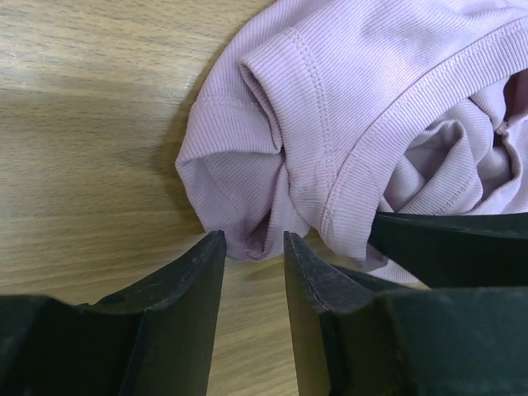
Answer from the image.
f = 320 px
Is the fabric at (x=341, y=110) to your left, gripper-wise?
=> No.
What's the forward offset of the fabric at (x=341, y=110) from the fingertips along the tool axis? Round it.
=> 5 centimetres.
